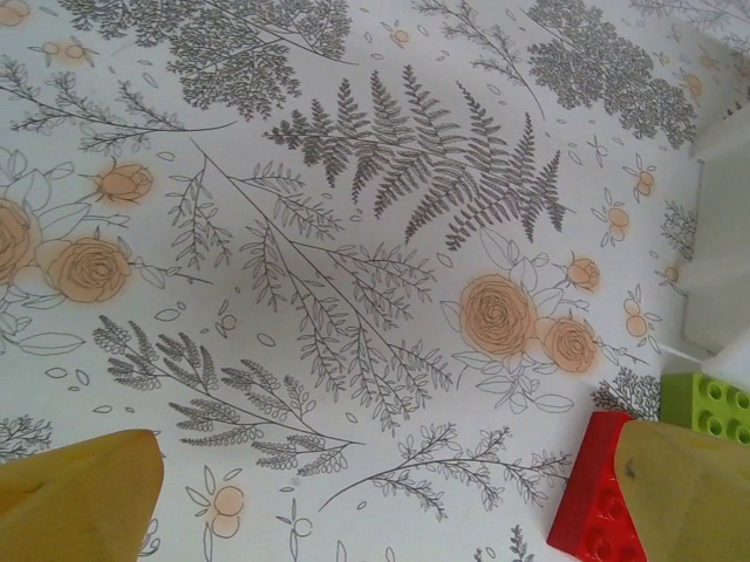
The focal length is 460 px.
If the lime-green lego seen at (699, 403) were shoved to the left across the picture, would it head toward the middle or the edge?
the middle
Scanning upward from the bottom edge of the image, which of the red lego seen at (592, 529) or the lime-green lego seen at (699, 403) do you hit first?
the red lego
After mirroring the image top-to-bottom, on which side of the gripper, left or right, would the red lego seen at (592, 529) sit?
right
If this photo were rotated 180 degrees, which side would the red lego seen at (592, 529) be on, right or left?
left
